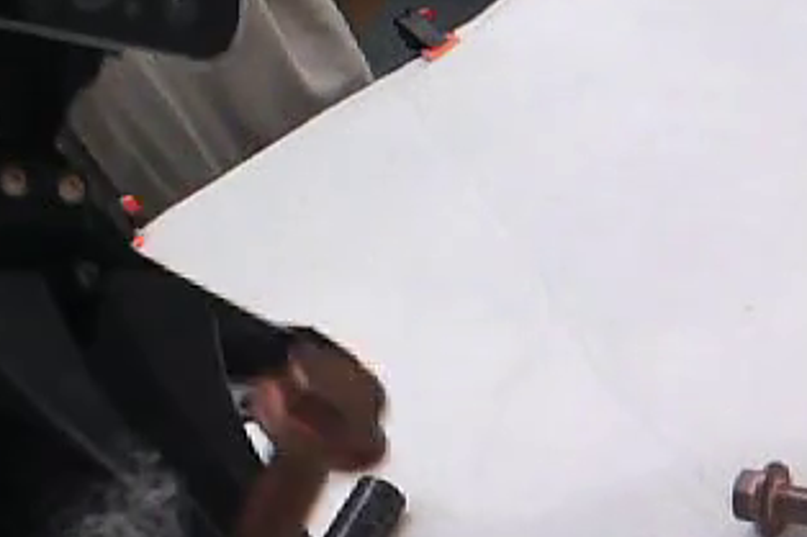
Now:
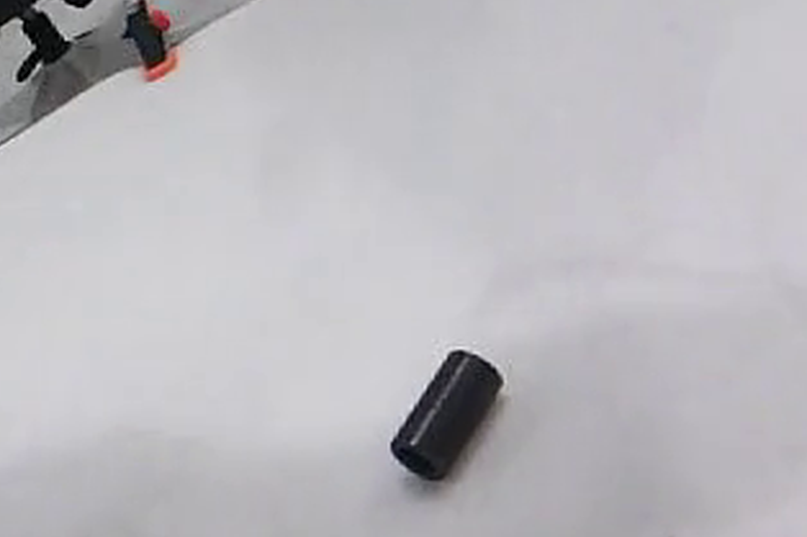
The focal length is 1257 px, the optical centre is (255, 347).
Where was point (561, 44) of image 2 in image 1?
[463, 209]
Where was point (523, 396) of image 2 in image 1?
[421, 511]
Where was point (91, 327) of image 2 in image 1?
hidden
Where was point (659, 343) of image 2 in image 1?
[533, 459]
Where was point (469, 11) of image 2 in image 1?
[389, 183]
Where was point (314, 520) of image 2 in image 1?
out of view
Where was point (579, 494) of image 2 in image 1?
out of view
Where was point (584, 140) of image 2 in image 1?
[479, 289]
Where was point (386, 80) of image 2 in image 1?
[320, 246]
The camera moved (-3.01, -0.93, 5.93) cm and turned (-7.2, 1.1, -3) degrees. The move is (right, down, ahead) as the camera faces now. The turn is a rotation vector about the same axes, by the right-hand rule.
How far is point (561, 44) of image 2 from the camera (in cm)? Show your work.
Match in image 1: (463, 209)
Lens distortion: small
Corrected for the turn = (463, 209) rotated by (7.2, -1.1, 3) degrees = (454, 58)
Shift in x = 454 − 561 = -107 px
Pixels from centre = 454 − 255 = 199 px
Depth = (focal length × move right − pixels from centre × move ahead) / shift = (1257 × (-3.01) − 199 × 5.93) / (-107) = (-3783.57 − 1180.07) / (-107) = -4963.64 / (-107) = 46.4 cm
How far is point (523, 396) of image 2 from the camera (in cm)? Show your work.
Match in image 1: (421, 511)
Lens distortion: small
Corrected for the turn = (421, 511) rotated by (7.2, -1.1, 3) degrees = (391, 360)
Shift in x = 391 − 523 = -132 px
Pixels from centre = 391 − 255 = 136 px
Depth = (focal length × move right − pixels from centre × move ahead) / shift = (1257 × (-3.01) − 136 × 5.93) / (-132) = (-3783.57 − 806.48) / (-132) = -4590.05 / (-132) = 34.8 cm
